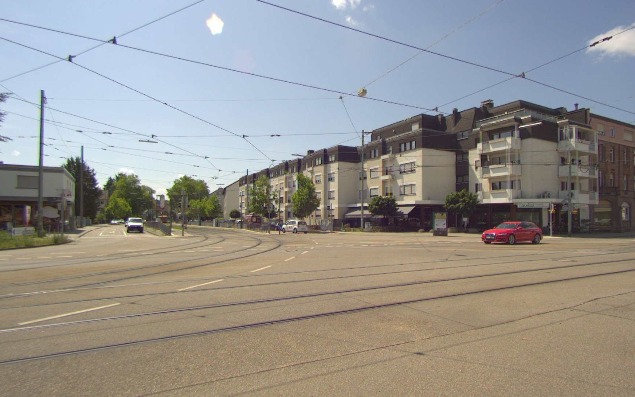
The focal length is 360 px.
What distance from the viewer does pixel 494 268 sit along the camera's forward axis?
1079 centimetres

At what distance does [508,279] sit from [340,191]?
46831 mm

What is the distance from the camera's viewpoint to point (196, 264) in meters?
11.6

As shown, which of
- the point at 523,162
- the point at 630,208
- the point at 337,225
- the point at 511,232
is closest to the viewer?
the point at 511,232

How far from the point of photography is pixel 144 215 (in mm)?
64846

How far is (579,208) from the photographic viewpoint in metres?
44.4

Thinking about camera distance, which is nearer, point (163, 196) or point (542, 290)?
point (542, 290)

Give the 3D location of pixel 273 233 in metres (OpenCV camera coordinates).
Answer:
(-4.22, 3.27, 34.46)

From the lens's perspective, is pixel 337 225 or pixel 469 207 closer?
pixel 469 207

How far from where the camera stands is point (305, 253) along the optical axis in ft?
49.0

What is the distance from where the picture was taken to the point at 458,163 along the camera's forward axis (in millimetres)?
47150

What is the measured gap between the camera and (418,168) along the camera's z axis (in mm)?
45123

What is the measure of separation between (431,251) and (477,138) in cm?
3247

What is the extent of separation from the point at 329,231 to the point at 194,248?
84.3 ft

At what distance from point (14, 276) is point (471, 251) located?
648 inches

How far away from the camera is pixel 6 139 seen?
2832cm

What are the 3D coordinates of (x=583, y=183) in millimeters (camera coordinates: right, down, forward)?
(33285, -1826, 45130)

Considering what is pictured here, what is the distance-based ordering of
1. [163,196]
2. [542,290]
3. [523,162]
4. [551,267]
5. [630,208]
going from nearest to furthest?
1. [542,290]
2. [551,267]
3. [523,162]
4. [163,196]
5. [630,208]

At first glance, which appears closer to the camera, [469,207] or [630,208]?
[469,207]

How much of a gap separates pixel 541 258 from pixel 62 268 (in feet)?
53.1

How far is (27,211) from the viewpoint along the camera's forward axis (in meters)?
35.1

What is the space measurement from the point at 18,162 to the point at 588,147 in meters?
64.4

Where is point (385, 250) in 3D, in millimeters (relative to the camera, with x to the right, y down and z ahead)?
(3086, 2259, 16245)
